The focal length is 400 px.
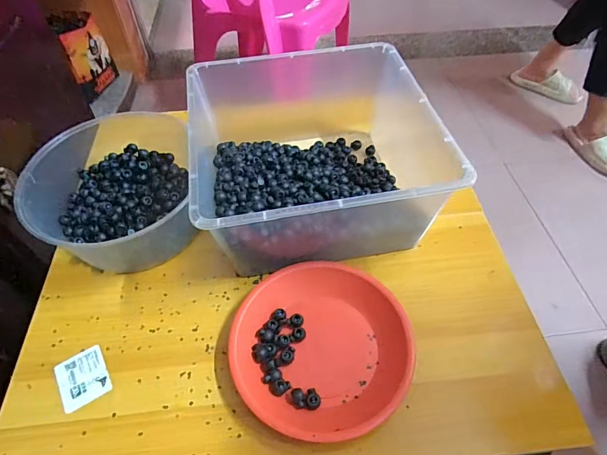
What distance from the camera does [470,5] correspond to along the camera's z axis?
2069mm

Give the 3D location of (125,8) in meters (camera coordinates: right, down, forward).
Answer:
(-0.629, -0.777, 1.408)

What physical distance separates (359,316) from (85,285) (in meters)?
0.350

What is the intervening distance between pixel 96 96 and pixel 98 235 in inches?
43.11

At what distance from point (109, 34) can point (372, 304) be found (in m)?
1.385

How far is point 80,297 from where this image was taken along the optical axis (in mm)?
500

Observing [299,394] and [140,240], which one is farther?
[140,240]

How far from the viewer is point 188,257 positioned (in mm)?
528

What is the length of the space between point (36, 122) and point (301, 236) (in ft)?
1.497

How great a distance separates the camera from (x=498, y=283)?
1.615 feet

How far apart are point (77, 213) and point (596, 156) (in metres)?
1.398

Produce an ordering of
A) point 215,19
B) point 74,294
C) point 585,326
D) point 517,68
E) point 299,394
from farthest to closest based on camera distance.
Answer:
point 517,68, point 215,19, point 585,326, point 74,294, point 299,394

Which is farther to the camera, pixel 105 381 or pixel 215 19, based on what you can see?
pixel 215 19

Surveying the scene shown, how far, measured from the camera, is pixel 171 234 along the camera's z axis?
0.527 metres

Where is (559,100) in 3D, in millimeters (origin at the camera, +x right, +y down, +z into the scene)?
(887, -439, 1378)

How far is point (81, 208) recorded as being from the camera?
54.4 cm

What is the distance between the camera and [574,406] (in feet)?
1.370

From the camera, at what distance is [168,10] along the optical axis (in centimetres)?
183.0

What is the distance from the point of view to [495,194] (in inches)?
48.67

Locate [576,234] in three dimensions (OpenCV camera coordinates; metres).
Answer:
(0.933, 0.023, 1.360)

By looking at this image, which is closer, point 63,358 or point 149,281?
point 63,358

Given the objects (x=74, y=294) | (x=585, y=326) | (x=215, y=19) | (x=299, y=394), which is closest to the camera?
(x=299, y=394)

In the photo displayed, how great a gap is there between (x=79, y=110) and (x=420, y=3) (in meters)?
2.196
